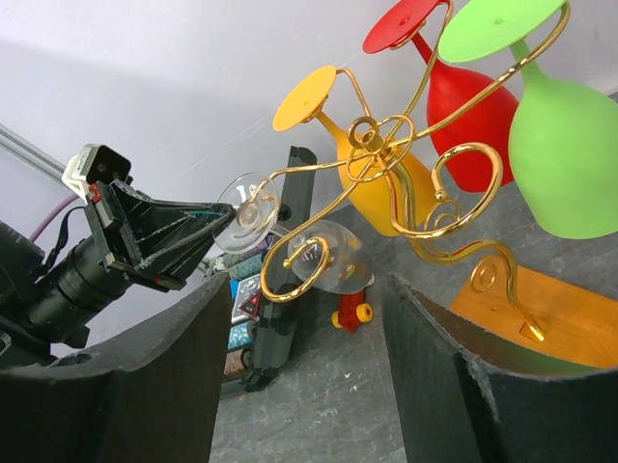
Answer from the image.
point [240, 338] or point [107, 334] in front ... point [240, 338]
point [438, 415] distance from point [498, 327] ... 44 cm
depth to point [194, 182] ... 91 cm
farther from camera (point [339, 117] vs point [498, 327]) ... point [339, 117]
farthest of point [70, 112] and point [438, 415] ... point [70, 112]
